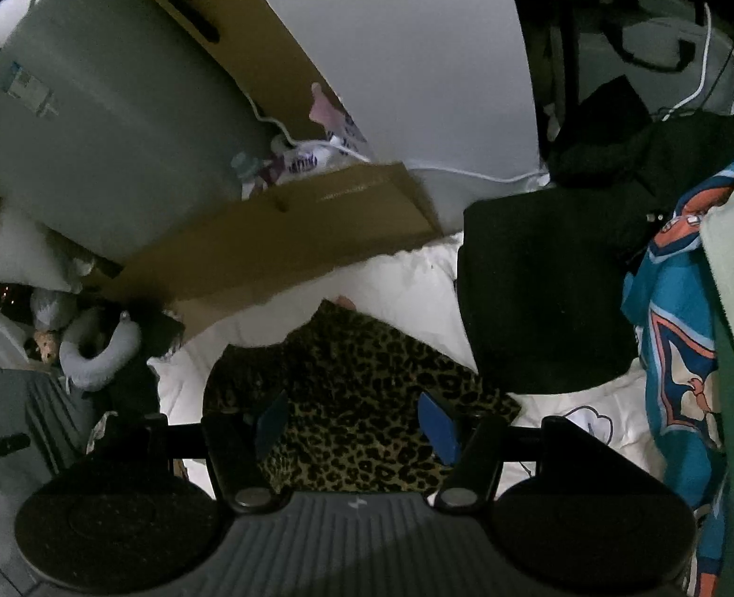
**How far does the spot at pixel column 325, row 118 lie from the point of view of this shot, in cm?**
Around 54.0 cm.

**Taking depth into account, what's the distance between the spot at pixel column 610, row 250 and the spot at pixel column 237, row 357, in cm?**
Somewhere around 68.9 cm.

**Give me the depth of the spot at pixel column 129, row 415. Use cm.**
It's roughly 71.1 cm from the lens.

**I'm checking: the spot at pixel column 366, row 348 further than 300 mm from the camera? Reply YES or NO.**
YES.

